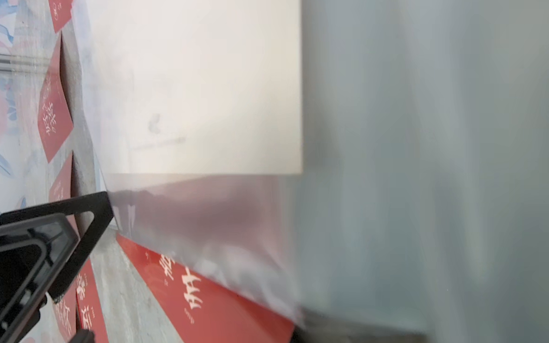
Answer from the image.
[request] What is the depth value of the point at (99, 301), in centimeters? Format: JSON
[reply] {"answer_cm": 23.3}
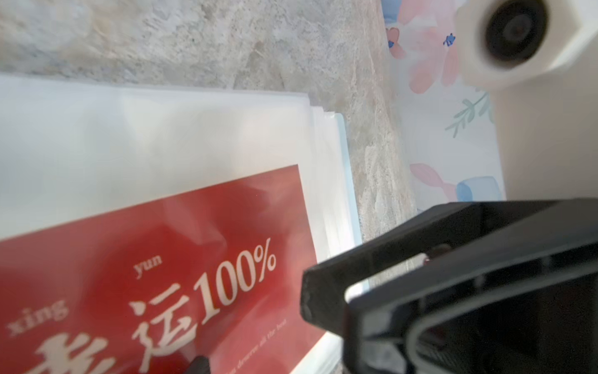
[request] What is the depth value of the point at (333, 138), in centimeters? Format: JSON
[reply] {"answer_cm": 21.1}
